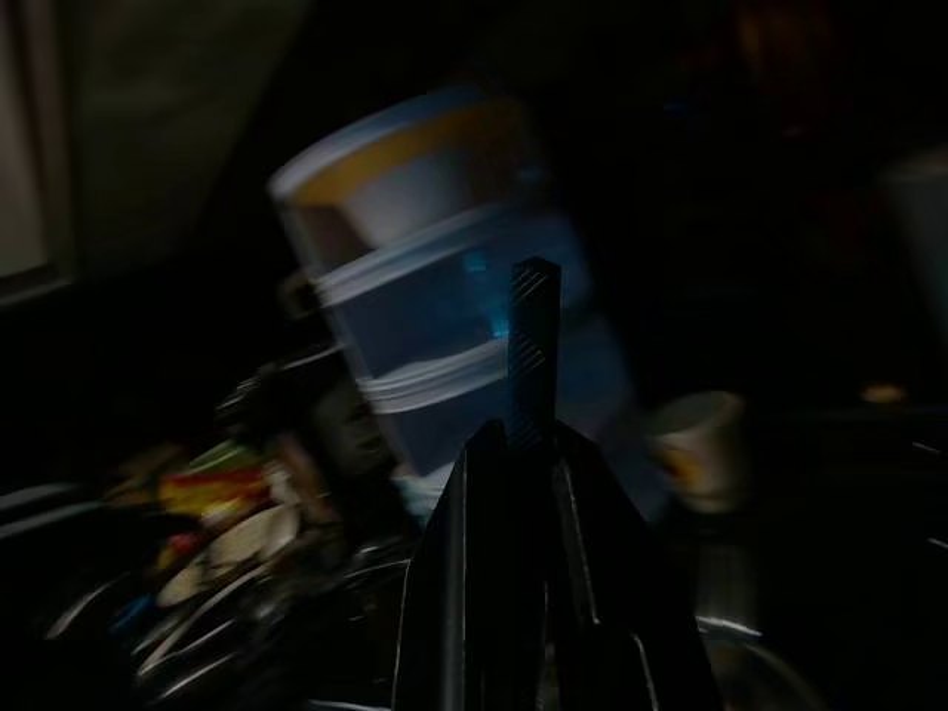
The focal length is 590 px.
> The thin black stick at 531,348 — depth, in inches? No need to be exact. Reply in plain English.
In this image, the depth of the thin black stick at 531,348 is roughly 4 inches.
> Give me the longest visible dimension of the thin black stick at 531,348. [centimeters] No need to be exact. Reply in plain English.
Along its longest axis, the thin black stick at 531,348 measures 3 centimeters.
